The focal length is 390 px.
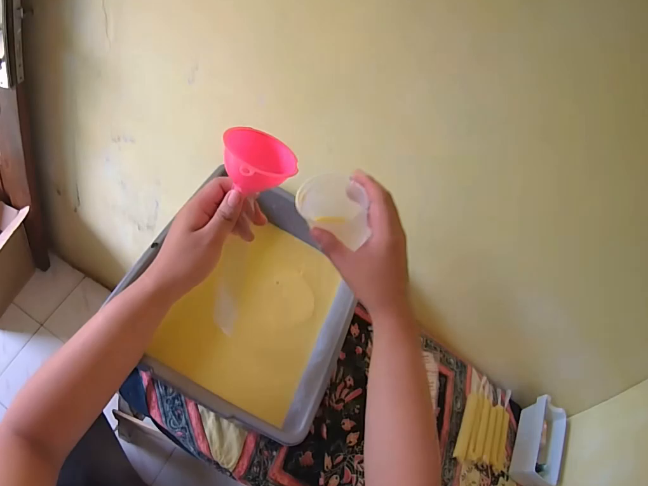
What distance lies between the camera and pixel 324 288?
687mm

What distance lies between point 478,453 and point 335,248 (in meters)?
0.60

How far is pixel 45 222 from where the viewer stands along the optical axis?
1.05m

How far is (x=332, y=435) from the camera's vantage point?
1.953 ft

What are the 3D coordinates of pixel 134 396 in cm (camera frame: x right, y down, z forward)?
(-26.5, 22.0, 48.2)

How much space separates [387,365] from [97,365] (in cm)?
32.4

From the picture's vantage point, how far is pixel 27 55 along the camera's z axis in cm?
67.6

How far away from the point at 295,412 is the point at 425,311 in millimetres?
440

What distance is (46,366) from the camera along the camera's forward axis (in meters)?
0.31

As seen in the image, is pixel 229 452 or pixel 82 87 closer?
pixel 229 452

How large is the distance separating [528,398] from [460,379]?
23.4 centimetres

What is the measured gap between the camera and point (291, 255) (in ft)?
2.27

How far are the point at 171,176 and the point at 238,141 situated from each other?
480mm

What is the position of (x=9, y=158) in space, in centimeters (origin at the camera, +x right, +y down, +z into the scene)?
(-81.7, -26.8, 78.8)

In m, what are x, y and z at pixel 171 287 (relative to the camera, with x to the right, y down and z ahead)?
(-0.158, 0.046, 0.385)

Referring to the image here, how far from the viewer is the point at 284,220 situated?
0.71 metres

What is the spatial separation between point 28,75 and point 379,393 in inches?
41.08

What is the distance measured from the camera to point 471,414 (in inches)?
29.59

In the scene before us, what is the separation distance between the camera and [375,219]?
0.44 metres
